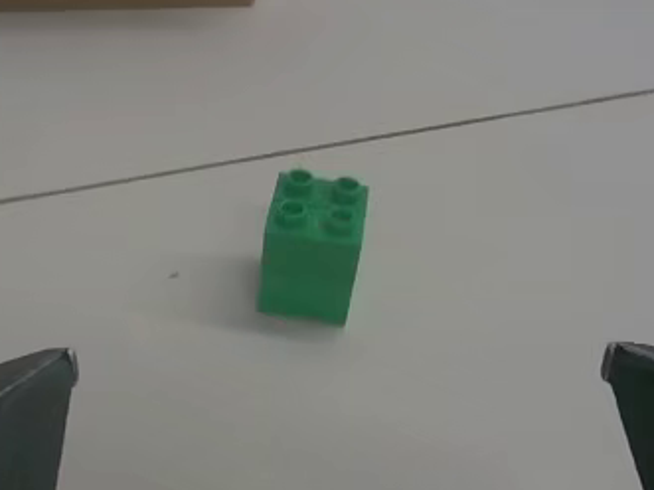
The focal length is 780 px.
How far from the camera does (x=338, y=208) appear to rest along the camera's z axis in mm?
235

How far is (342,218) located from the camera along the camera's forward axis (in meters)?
0.236

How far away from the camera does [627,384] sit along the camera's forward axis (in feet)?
0.322

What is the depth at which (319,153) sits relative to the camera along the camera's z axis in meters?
0.309

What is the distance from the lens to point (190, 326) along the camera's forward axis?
0.232 metres

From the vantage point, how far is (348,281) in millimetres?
236

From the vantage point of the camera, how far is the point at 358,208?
24.0cm

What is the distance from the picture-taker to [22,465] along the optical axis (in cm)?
7.6

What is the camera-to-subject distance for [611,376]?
102 millimetres
